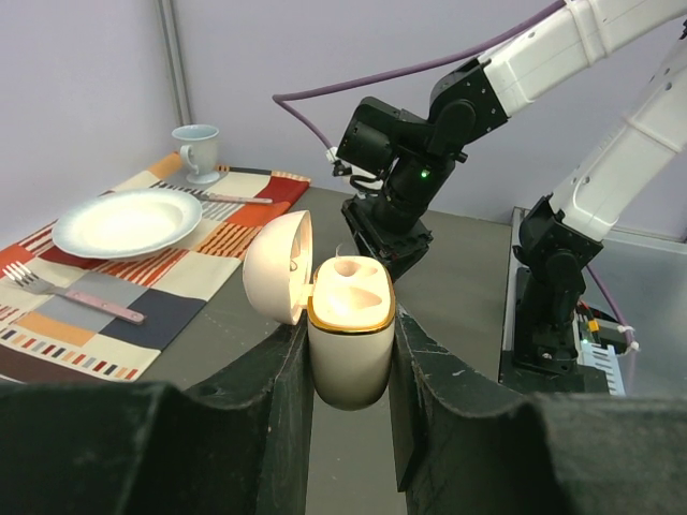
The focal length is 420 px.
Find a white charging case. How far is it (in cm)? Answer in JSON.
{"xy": [349, 300], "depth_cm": 11.2}
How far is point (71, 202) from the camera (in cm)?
72.8
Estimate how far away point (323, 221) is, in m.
0.728
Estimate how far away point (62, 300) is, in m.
0.529
